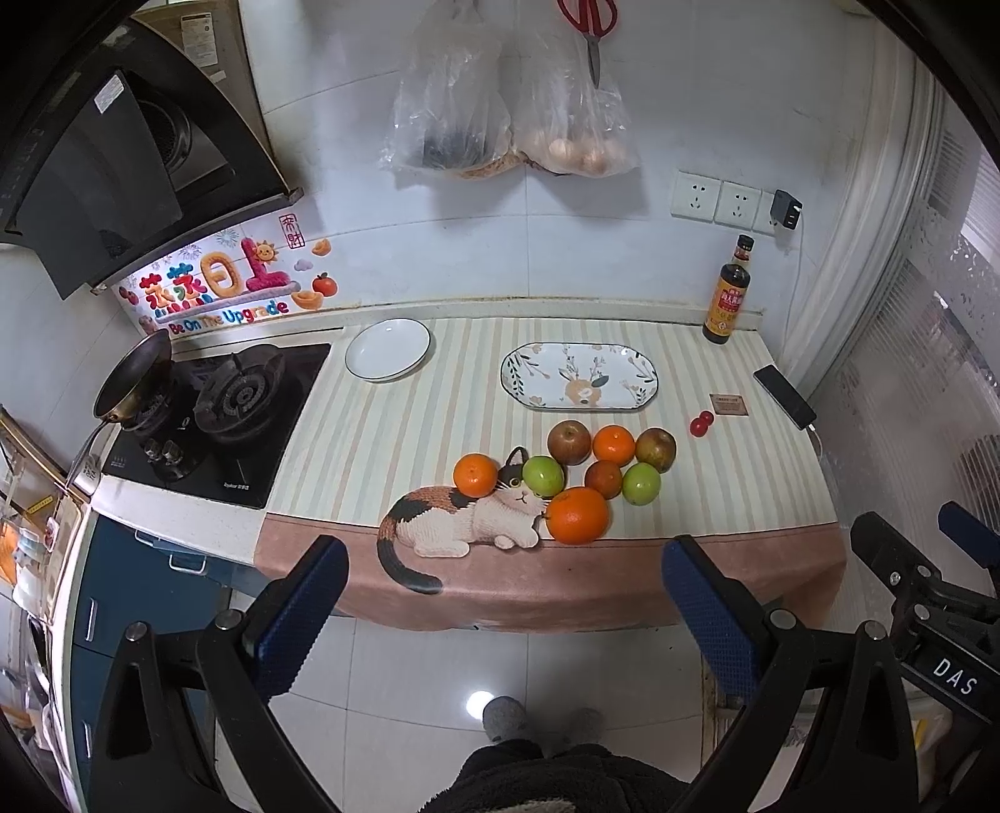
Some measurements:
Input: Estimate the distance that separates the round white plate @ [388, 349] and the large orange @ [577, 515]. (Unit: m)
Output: 0.512m.
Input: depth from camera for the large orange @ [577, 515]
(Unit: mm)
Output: 466mm.
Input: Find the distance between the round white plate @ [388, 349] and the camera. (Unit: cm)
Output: 75.4cm.
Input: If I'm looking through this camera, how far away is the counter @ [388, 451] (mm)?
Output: 613mm.
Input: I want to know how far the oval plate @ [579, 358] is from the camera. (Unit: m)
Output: 0.700m.
